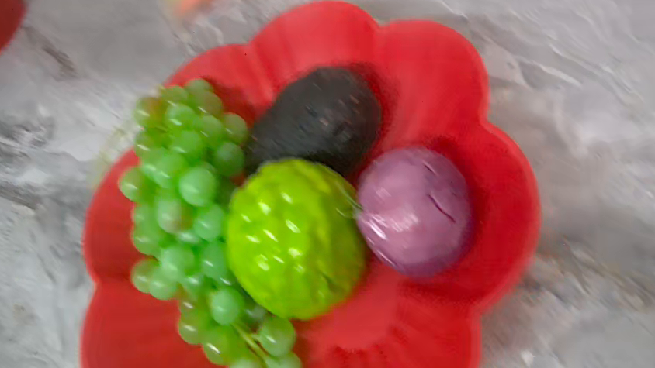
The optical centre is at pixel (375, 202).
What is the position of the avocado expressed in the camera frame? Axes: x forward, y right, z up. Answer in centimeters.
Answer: [28.6, -2.0, 3.8]
